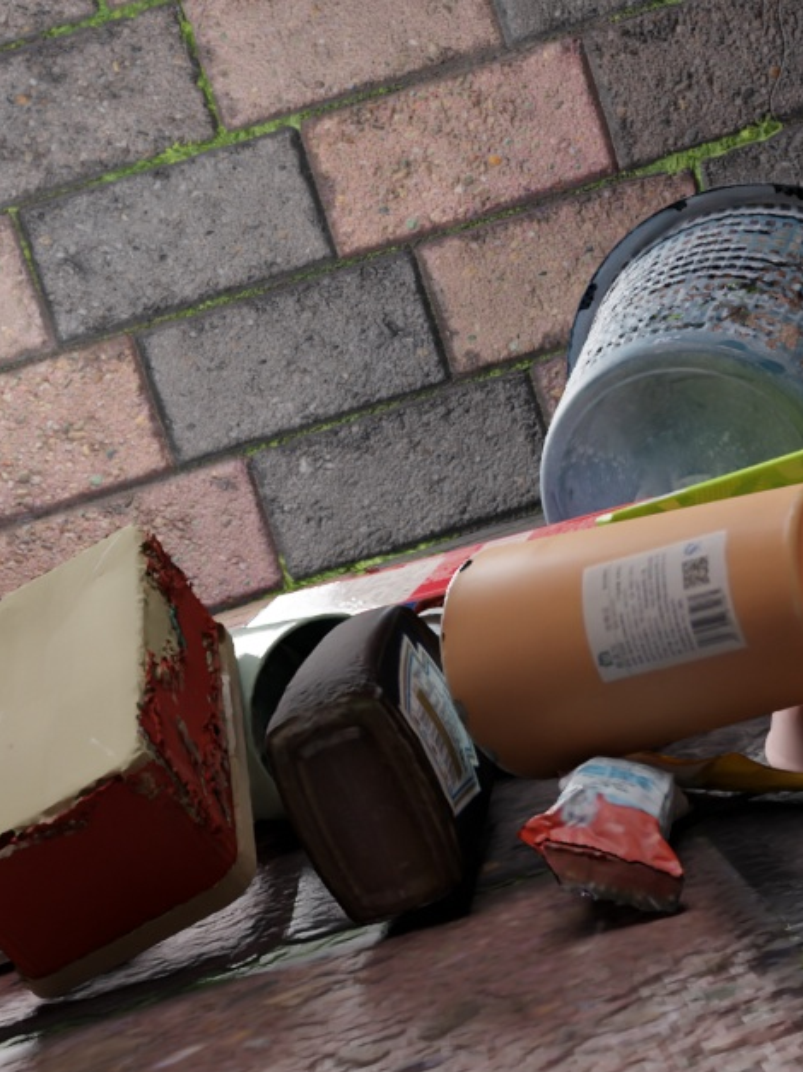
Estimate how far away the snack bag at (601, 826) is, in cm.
43.0
